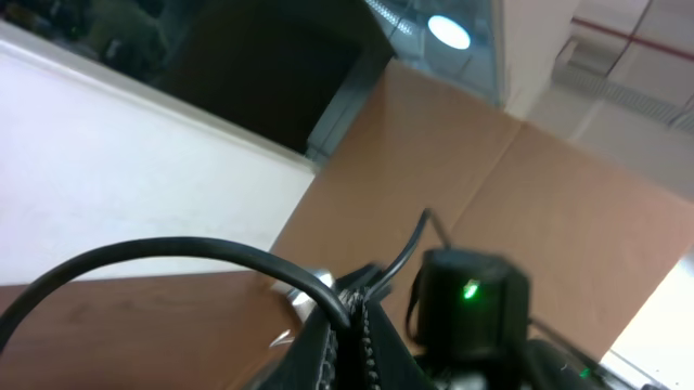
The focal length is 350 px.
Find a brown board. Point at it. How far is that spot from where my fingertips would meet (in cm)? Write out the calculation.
Where the fingertips would meet: pixel (346, 320), depth ≈ 9.5 cm
Brown board: pixel (534, 202), depth ≈ 81.4 cm
Forward = object depth - fingertip depth = 81.4 - 9.5 = 71.9 cm
Right of the fingertips ≈ 42.9 cm
Down from the fingertips ≈ -2.0 cm
Straight-line distance = sqrt(forward^2 + right^2 + down^2) = sqrt(71.9^2 + 42.9^2 + (-2.0)^2) = 83.7 cm
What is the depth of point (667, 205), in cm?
71.7
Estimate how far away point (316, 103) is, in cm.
107.0
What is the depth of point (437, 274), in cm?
22.4
